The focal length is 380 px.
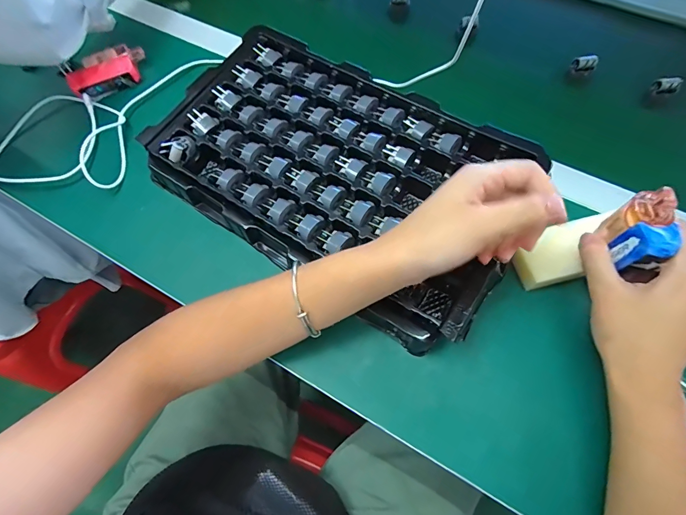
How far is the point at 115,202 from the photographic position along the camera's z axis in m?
0.488

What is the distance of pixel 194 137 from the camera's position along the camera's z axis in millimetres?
386

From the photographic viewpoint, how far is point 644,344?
0.270 metres

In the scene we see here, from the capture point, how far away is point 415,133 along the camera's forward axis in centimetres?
38.4

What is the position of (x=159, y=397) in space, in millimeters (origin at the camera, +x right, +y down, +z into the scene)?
(-148, 113, 303)

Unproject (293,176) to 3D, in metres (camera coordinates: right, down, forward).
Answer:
(-0.049, -0.080, 0.371)

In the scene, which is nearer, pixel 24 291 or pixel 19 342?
pixel 24 291

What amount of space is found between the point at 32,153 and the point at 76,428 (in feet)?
1.335

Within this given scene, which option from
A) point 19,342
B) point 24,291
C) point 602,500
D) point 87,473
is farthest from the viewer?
point 19,342

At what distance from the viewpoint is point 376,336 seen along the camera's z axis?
356 millimetres

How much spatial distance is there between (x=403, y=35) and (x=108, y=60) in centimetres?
65.3

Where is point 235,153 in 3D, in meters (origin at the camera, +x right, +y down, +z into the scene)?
(-0.108, -0.105, 0.381)

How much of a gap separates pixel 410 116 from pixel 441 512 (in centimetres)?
44.7

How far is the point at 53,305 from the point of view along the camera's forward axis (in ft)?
2.212

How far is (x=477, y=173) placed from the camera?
0.260 meters

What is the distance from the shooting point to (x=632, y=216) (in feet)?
0.940

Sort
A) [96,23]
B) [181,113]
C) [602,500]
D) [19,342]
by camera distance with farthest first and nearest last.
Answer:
[19,342] → [96,23] → [181,113] → [602,500]

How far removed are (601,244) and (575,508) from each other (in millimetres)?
208

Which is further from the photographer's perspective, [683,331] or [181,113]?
[181,113]

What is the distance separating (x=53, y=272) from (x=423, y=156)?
59.0 cm

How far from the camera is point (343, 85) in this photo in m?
0.404

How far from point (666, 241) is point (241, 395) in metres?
0.472

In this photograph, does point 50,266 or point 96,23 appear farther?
point 50,266
